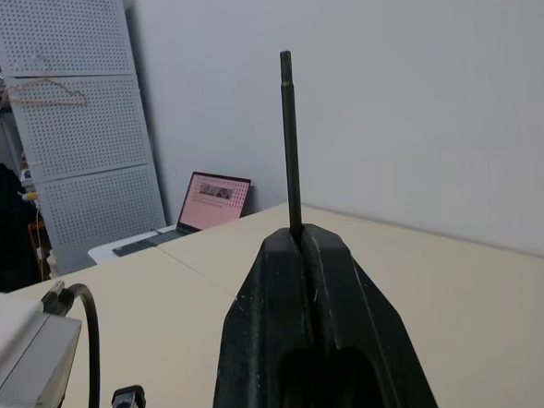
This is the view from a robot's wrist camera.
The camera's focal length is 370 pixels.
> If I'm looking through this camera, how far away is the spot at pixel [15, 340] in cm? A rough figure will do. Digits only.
11
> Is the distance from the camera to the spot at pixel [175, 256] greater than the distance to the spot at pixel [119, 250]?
Nope
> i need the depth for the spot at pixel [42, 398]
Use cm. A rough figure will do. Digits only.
10
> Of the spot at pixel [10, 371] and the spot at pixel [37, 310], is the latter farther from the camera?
Yep
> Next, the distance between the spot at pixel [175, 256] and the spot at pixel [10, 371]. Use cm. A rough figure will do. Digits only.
62
